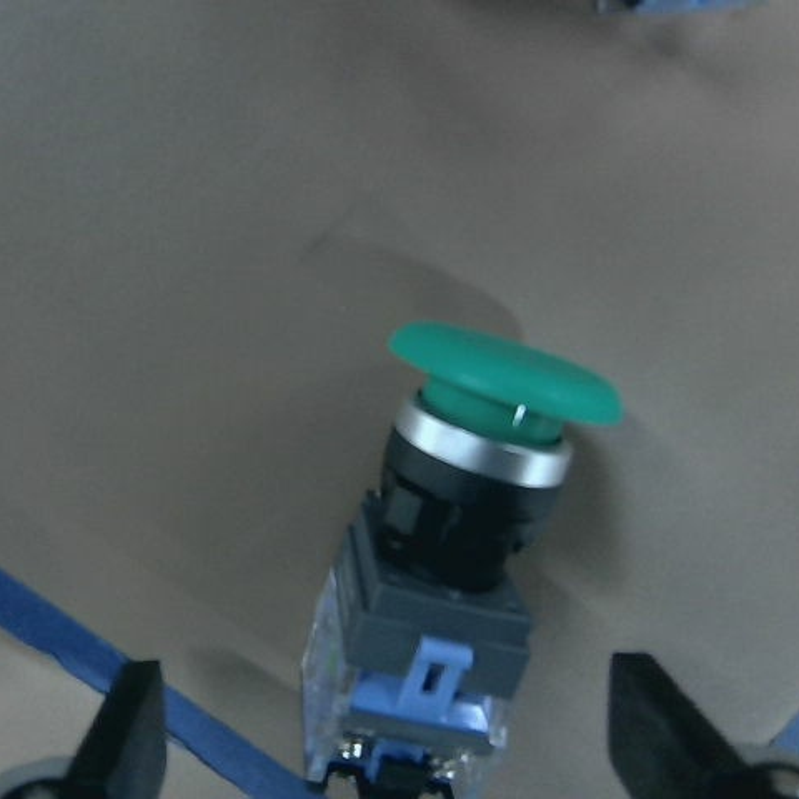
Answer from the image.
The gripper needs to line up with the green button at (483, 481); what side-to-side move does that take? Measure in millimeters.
13mm right

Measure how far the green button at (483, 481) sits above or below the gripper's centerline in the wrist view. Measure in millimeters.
50mm up

